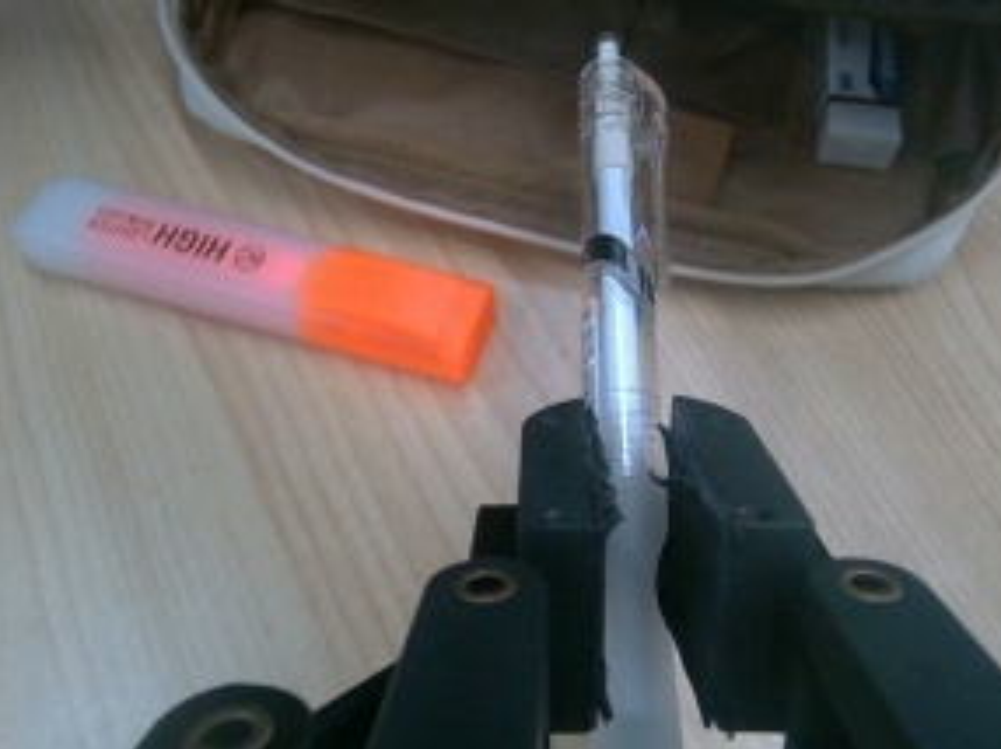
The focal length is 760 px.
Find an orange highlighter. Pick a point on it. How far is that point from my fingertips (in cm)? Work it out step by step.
Where the fingertips would meet: at (622, 463), depth ≈ 11.2 cm
Orange highlighter: at (257, 274), depth ≈ 17.4 cm
Forward = object depth - fingertip depth = 17.4 - 11.2 = 6.2 cm
Right of the fingertips ≈ -7.9 cm
Down from the fingertips ≈ -4.0 cm
Straight-line distance = sqrt(forward^2 + right^2 + down^2) = sqrt(6.2^2 + (-7.9)^2 + (-4.0)^2) = 10.8 cm
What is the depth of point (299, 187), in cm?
20.2
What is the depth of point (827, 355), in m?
0.174
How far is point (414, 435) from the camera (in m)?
0.169
